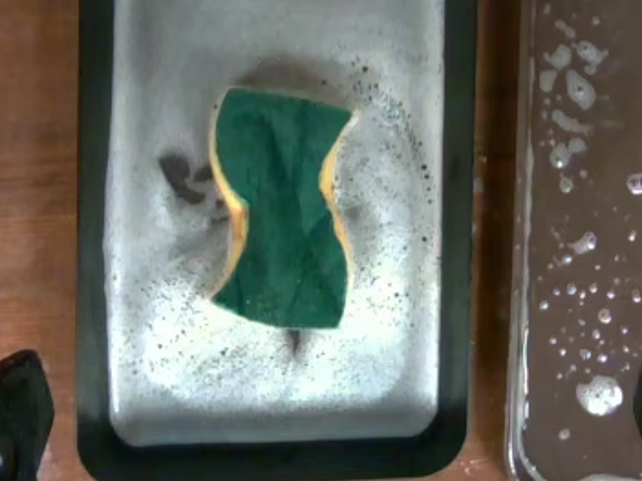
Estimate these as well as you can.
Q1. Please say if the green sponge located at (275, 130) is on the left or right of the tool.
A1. left

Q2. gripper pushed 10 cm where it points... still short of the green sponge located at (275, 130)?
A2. yes

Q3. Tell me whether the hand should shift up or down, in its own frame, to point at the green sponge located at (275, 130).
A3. down

